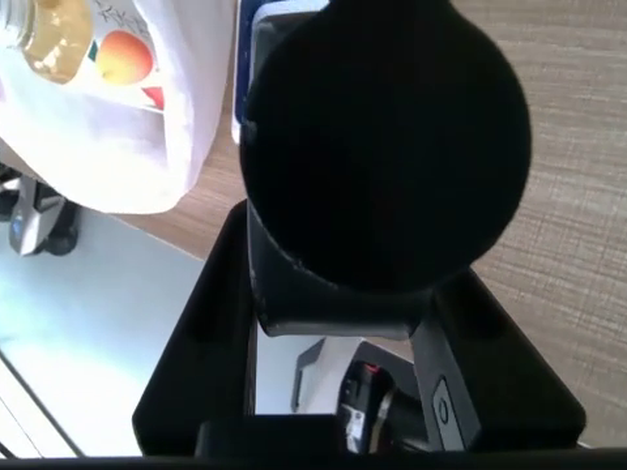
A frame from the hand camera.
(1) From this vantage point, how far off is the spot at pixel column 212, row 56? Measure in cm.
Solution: 31.2 cm
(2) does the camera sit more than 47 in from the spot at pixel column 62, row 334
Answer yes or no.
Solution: Yes
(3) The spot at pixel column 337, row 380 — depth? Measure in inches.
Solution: 37.5 in
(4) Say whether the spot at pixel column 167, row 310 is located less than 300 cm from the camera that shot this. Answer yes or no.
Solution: Yes
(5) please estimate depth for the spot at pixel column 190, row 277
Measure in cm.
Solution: 144.9 cm
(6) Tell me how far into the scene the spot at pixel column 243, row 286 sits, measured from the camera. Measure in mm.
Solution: 93 mm
